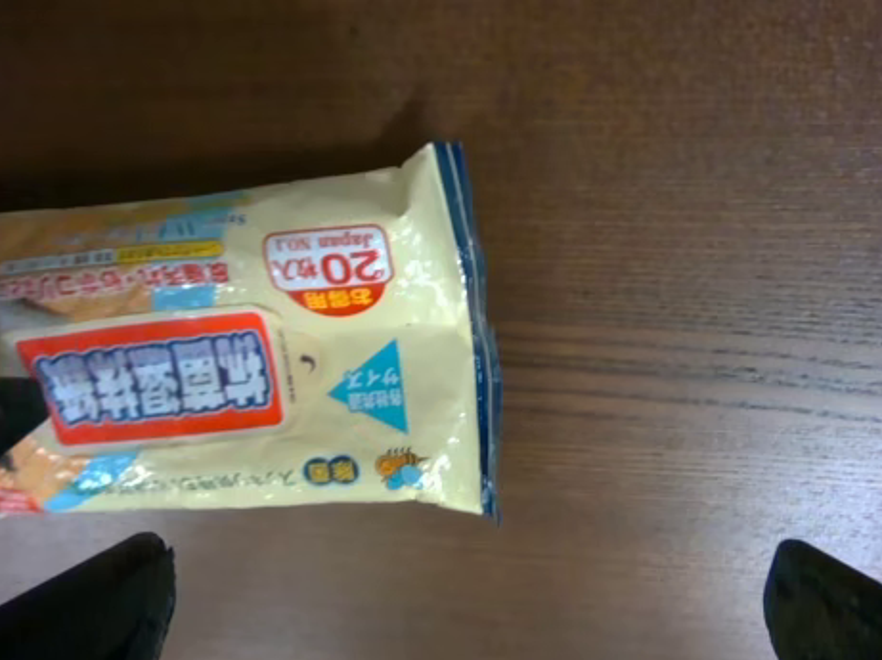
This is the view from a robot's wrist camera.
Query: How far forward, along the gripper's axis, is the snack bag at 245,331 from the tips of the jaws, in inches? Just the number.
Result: 4.6
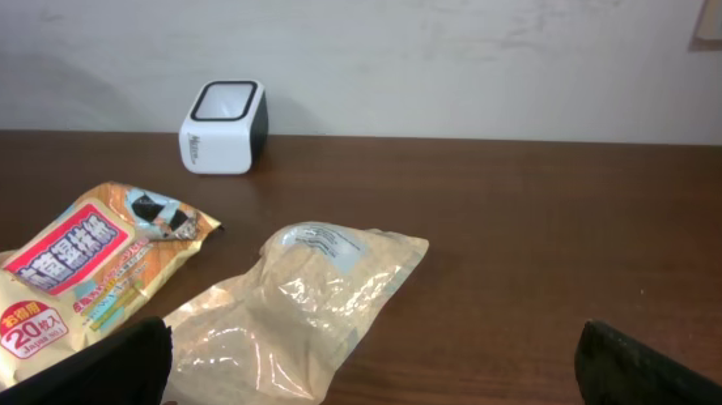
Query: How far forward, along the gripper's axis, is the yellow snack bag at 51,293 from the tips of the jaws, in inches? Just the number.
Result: 6.6
